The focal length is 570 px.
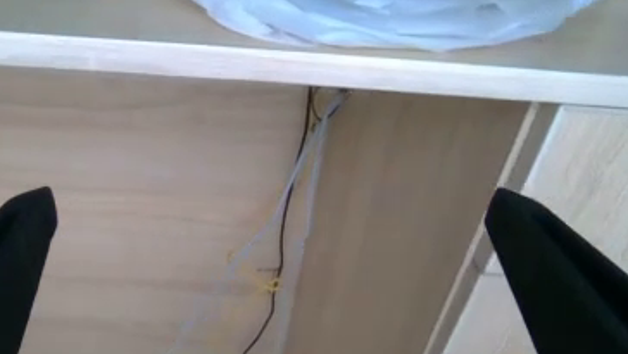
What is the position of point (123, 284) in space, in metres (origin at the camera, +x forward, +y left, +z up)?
(0.989, 0.353, -0.197)

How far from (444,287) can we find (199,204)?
1.751 ft

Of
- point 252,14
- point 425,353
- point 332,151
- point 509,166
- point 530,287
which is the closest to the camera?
point 530,287

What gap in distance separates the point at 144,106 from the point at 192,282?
35.6cm

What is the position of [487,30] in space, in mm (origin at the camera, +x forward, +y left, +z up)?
(342, -95, 81)

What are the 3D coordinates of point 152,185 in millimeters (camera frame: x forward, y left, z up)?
(886, 263, -14)

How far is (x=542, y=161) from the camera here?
0.377 metres

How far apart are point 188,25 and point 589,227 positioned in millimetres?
295

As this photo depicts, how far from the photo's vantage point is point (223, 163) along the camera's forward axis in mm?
883

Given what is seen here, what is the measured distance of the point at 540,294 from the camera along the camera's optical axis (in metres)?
0.117

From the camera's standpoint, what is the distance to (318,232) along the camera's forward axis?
871mm

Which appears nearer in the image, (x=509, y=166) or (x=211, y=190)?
(x=509, y=166)

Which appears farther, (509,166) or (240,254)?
(240,254)

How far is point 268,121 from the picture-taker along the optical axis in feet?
2.803

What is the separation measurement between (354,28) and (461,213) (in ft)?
0.659

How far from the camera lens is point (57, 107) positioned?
0.794 m

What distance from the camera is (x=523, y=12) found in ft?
1.070

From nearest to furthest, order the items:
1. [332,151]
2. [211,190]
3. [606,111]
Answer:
1. [606,111]
2. [332,151]
3. [211,190]

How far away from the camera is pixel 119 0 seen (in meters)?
0.347

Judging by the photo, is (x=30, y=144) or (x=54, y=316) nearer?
(x=30, y=144)

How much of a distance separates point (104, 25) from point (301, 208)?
0.633 meters

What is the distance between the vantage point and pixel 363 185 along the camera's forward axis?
69.0 centimetres

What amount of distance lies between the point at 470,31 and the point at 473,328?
0.240 m
